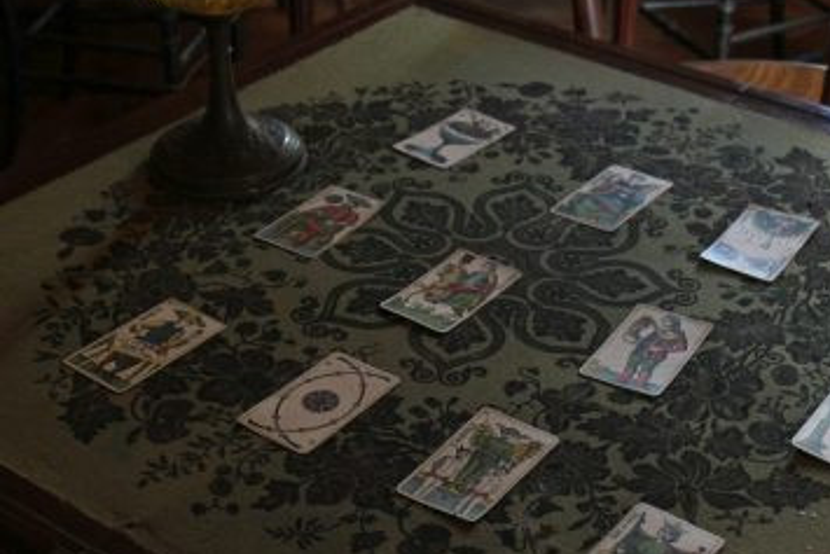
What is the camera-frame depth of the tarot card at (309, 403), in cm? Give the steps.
Edge pixels: (238, 421), (399, 380)
Actual span across the line of sight ≈ 11.6 cm
Span in pixels = √((399 − 238)² + (421 − 380)²) = 166 px
Focal length ≈ 1440 px
Distance = focal length × actual span ÷ span in pixels = 1440 × 11.6 ÷ 166 = 100.6 cm
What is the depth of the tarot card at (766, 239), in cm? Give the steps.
Edge pixels: (700, 259), (817, 222)
Actual span across the line of sight ≈ 10.3 cm
Span in pixels = √((817 − 700)² + (259 − 222)²) = 123 px
Distance = focal length × actual span ÷ span in pixels = 1440 × 10.3 ÷ 123 = 120.6 cm
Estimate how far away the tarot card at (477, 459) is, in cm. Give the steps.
Edge pixels: (396, 491), (558, 439)
Actual span across the line of sight ≈ 11.2 cm
Span in pixels = √((558 − 396)² + (491 − 439)²) = 170 px
Distance = focal length × actual span ÷ span in pixels = 1440 × 11.2 ÷ 170 = 94.9 cm
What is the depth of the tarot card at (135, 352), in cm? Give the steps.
Edge pixels: (64, 363), (223, 323)
Actual span across the line of sight ≈ 12.2 cm
Span in pixels = √((223 − 64)² + (363 − 323)²) = 164 px
Distance = focal length × actual span ÷ span in pixels = 1440 × 12.2 ÷ 164 = 107.1 cm
